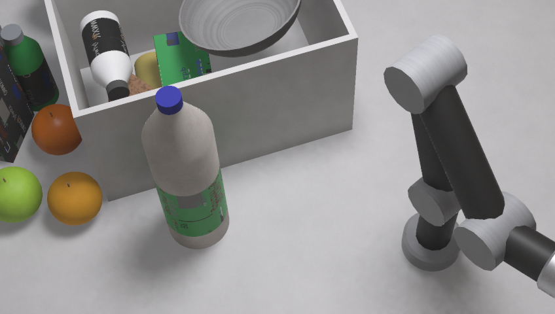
Find the depth of the bowl at [236, 24].
Answer:
roughly 1.27m
Tell me the distance between the camera and the box at [179, 59].
Answer:
roughly 1.26m
Pick the farther one: the spot at pixel [435, 269] or the spot at pixel [413, 34].
Answer:
the spot at pixel [413, 34]
Which object has the greater depth, the spot at pixel [422, 51] or the spot at pixel [82, 178]?
Answer:
the spot at pixel [82, 178]
